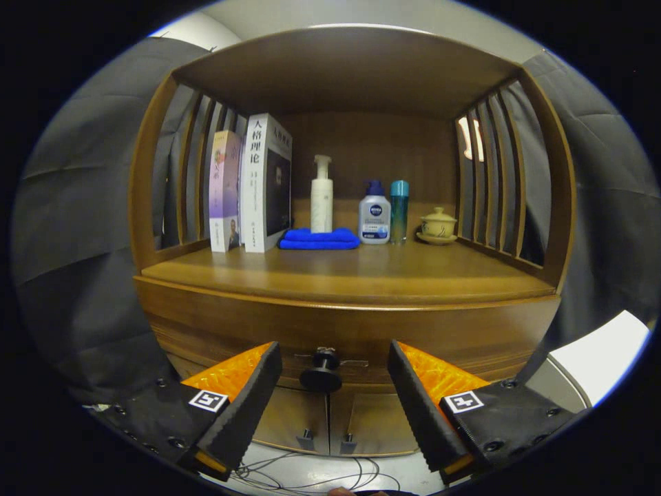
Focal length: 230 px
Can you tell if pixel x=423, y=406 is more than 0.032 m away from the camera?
yes

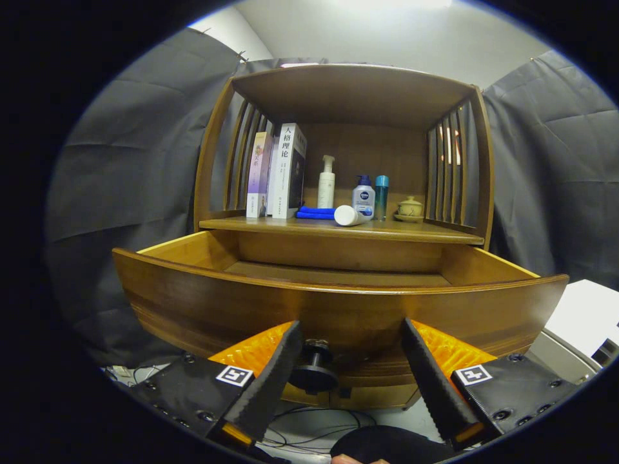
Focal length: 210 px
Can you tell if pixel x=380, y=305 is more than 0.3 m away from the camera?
no

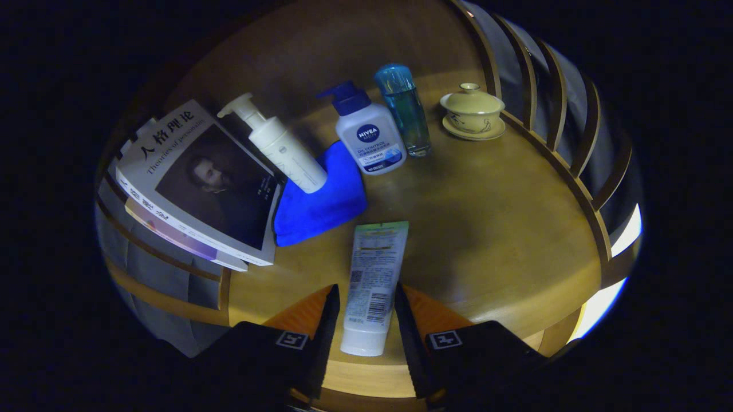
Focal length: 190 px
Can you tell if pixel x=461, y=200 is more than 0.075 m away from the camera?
yes

